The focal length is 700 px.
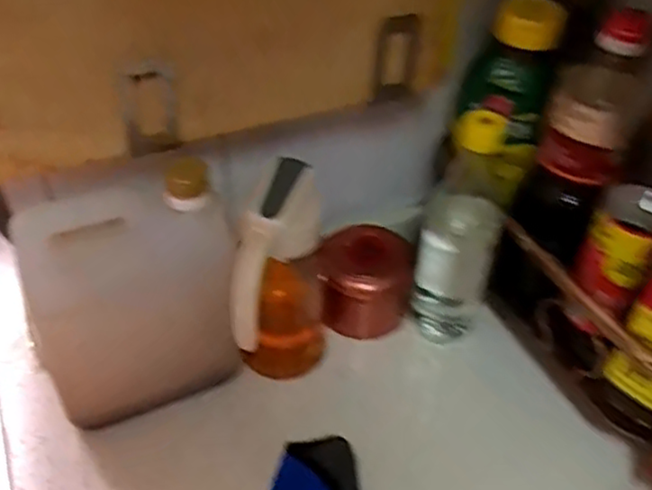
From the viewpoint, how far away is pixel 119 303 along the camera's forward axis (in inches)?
22.86

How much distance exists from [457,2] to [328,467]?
0.405 metres

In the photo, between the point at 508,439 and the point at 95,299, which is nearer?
the point at 95,299

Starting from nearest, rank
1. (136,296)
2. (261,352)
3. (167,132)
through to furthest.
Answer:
(167,132) < (136,296) < (261,352)

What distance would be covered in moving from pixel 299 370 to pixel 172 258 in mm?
175

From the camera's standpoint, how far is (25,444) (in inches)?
24.13

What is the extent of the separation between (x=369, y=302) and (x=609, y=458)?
253 millimetres

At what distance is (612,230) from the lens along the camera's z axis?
0.552 m

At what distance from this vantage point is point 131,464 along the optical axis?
0.618m

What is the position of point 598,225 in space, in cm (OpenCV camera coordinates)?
(22.0, -1.6, 56.5)

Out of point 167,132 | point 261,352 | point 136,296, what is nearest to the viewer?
point 167,132

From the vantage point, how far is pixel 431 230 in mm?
670

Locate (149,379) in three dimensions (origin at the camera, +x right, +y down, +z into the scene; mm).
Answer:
(-158, 120, 625)

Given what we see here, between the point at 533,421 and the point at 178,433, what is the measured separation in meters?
0.325

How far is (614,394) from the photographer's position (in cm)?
58.8

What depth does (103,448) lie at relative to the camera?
61.8 centimetres

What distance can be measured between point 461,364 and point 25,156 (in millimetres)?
437

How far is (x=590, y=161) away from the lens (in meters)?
0.558

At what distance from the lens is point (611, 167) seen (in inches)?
21.70

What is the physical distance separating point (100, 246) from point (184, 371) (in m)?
0.154

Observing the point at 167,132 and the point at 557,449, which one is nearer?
the point at 167,132

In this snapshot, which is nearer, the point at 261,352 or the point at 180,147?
the point at 180,147

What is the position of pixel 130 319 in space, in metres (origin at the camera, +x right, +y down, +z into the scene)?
(-0.166, 0.063, 0.593)
